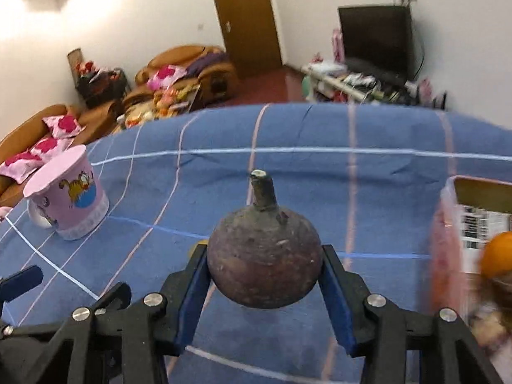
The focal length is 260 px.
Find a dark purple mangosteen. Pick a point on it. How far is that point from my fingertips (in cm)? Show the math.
Where the fingertips would meet: pixel (264, 254), depth ≈ 12.9 cm
Dark purple mangosteen: pixel (265, 260), depth ≈ 9.0 cm
Ahead = object depth − fingertip depth = 9.0 − 12.9 = -3.9 cm
Right of the fingertips ≈ 0.0 cm
Down from the fingertips ≈ -0.9 cm
Distance = √(ahead² + right² + down²) = √((-3.9)² + 0.0² + (-0.9)²) = 4.0 cm
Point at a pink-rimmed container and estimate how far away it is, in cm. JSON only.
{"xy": [442, 231], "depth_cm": 13.5}
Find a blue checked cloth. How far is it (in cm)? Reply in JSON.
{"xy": [301, 165], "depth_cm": 21.8}
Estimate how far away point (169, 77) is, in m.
2.98
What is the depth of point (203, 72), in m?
2.94
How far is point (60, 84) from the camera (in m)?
2.93
